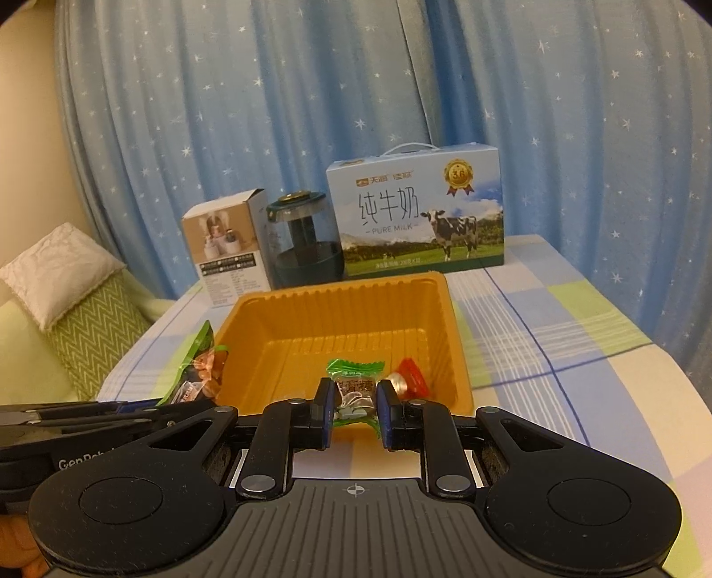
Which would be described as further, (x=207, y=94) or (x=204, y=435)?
(x=207, y=94)

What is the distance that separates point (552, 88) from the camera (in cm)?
48.5

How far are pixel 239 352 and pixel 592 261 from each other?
0.785m

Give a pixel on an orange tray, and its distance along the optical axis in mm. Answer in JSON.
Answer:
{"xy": [253, 311], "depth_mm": 440}

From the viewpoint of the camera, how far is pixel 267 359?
0.427m

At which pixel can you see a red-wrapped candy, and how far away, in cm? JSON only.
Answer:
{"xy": [409, 382], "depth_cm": 30.9}

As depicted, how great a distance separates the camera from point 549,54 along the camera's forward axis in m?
0.444

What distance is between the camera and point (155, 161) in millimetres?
973

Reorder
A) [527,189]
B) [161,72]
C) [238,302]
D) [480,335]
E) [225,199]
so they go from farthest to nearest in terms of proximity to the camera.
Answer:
1. [161,72]
2. [527,189]
3. [225,199]
4. [238,302]
5. [480,335]

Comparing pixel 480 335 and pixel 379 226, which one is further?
pixel 379 226

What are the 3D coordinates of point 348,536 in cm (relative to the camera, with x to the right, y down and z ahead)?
(-0.1, 3.6, 4.4)

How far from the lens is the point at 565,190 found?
0.590 meters

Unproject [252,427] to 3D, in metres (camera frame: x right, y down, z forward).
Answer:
(-0.029, 0.033, 0.085)

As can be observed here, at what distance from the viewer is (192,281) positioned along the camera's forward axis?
121.4 cm

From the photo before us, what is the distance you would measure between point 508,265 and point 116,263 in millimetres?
1314

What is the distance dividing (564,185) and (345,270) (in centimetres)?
51.3

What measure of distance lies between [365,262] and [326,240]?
75 millimetres

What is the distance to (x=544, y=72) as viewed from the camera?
47.6 cm

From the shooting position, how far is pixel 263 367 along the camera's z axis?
1.362ft

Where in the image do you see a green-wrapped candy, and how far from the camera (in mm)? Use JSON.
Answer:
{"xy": [353, 384], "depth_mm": 141}
